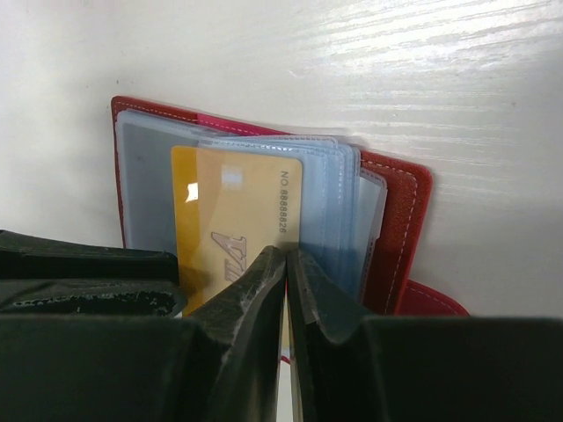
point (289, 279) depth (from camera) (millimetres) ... 122
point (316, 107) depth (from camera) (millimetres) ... 136
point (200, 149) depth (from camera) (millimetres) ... 160
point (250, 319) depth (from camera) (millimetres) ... 76
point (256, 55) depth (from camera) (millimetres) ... 143
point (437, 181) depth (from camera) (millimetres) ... 120
